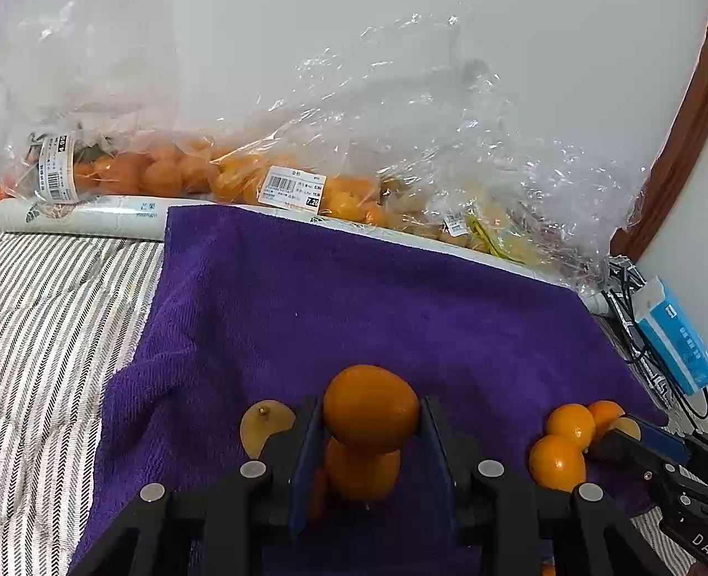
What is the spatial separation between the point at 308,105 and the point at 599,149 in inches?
17.95

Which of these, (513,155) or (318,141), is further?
(513,155)

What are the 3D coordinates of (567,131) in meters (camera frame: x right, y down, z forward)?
(0.303, -0.236, 0.384)

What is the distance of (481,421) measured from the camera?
0.592 ft

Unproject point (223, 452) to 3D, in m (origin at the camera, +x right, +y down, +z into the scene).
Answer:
(-0.052, 0.063, 0.115)

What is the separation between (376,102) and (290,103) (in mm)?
82

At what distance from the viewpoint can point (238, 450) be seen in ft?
0.398

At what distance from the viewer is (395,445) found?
105 mm

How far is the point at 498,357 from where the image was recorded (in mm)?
231

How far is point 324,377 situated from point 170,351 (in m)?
0.083

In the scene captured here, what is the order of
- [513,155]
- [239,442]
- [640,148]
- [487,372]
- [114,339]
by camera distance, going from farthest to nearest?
[640,148] > [513,155] > [487,372] > [114,339] > [239,442]

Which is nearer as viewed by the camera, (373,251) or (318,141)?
(373,251)

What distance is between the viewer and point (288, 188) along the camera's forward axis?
0.282 m

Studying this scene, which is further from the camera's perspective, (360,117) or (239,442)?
(360,117)

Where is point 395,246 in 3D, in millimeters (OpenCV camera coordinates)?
(30, -30, 242)

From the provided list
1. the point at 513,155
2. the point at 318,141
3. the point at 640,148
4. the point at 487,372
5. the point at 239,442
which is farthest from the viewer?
the point at 640,148

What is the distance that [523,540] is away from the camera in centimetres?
4.6

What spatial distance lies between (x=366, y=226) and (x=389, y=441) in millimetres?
187

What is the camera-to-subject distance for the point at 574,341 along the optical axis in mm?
264

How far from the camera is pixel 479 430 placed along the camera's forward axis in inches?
6.88

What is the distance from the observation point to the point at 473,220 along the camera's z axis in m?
0.311

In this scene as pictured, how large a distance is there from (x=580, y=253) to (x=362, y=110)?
264mm

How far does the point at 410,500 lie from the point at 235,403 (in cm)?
9.1
